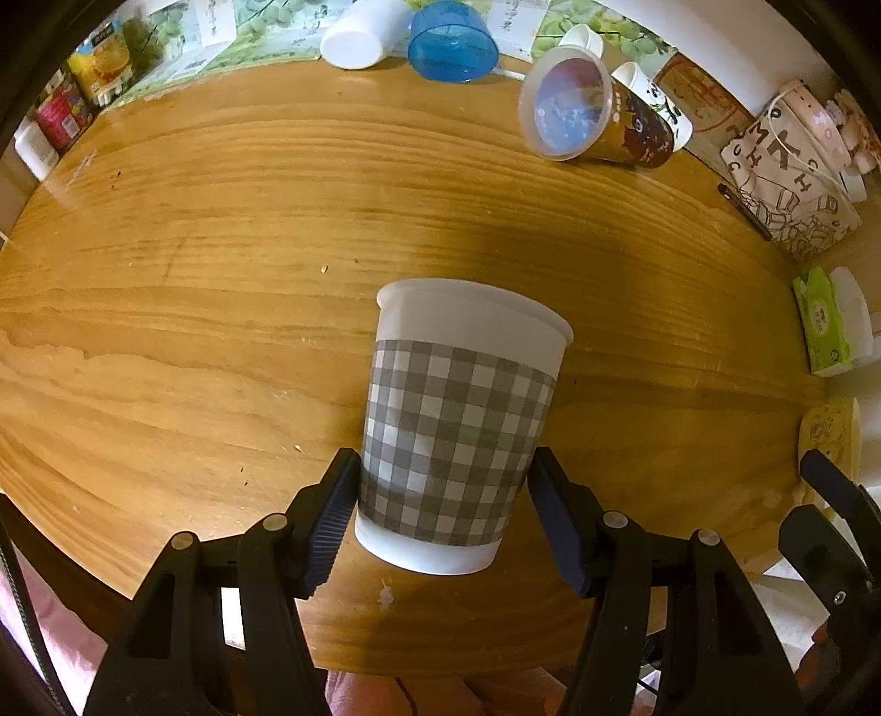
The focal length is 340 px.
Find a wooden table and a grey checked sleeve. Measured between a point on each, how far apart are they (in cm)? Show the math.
Wooden table: pixel (219, 275), depth ≈ 14.7 cm
Grey checked sleeve: pixel (460, 434), depth ≈ 8.9 cm
Gap across the image ≈ 14.0 cm
Depth gap = 14.7 - 8.9 = 5.8 cm
Distance = √(gap across the image² + depth gap²) = √(14.0² + 5.8²) = 15.2 cm
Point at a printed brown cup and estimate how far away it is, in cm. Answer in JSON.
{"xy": [599, 115], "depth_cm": 14.7}
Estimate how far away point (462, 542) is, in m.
0.091
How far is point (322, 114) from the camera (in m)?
0.182
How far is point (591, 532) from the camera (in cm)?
7.0
